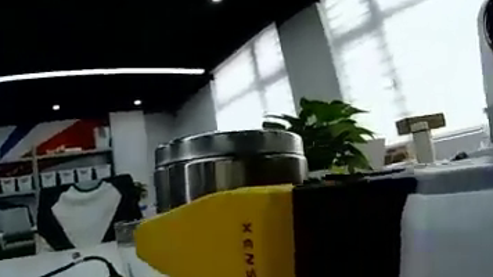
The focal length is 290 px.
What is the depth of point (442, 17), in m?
1.69
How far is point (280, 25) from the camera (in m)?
3.12
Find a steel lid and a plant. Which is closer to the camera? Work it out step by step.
Steel lid: at (259, 141), depth ≈ 8.4 cm
Plant: at (327, 128), depth ≈ 84.0 cm
Comparison: 8.4 < 84.0
Closer to the camera: steel lid
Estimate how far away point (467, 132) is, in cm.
168.5
